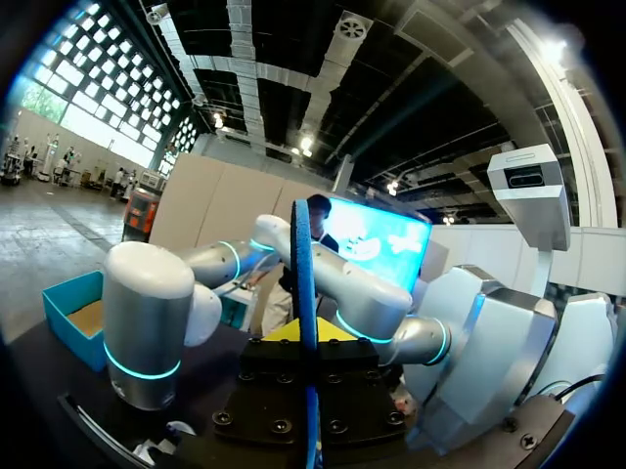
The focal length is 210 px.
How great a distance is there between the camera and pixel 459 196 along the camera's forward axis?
502.5cm

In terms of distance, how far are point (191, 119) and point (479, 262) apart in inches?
345.90

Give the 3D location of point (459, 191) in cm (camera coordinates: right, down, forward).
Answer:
(446.1, -143.2, 497.1)

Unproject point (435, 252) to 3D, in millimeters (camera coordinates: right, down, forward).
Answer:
(1672, 178, 2425)

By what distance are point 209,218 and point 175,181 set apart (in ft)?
2.466

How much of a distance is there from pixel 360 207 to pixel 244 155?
254.78 inches

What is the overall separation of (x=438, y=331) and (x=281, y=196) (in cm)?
203.1

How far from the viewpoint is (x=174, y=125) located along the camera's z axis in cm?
505.6

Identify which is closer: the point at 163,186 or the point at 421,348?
the point at 421,348

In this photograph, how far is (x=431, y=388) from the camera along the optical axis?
0.346 m

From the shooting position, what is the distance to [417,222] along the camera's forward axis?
1.643 metres

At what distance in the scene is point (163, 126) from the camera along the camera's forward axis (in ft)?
15.359

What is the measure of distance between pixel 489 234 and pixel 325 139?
16.601ft

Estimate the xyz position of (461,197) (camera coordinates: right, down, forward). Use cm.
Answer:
(457.1, -126.9, 502.3)

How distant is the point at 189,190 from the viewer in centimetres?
215.6

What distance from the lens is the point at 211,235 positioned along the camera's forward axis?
2.159 meters

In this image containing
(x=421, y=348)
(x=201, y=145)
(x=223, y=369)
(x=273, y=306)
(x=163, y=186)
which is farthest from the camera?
(x=201, y=145)

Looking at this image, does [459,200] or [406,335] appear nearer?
[406,335]

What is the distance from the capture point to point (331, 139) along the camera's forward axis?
5612 millimetres

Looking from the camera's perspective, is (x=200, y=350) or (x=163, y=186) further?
(x=163, y=186)

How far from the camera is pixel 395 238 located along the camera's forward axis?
1.721 m

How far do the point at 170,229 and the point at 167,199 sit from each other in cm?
38.5

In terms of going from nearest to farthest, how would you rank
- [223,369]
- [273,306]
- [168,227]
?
[223,369]
[273,306]
[168,227]
